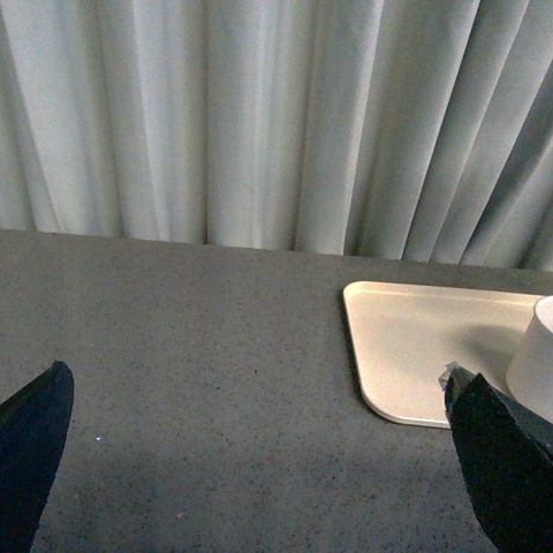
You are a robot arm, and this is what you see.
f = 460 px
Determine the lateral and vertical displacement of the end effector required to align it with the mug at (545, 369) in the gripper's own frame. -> 25.8 cm right / 17.4 cm down
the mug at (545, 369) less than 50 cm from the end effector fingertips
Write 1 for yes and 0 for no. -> 1
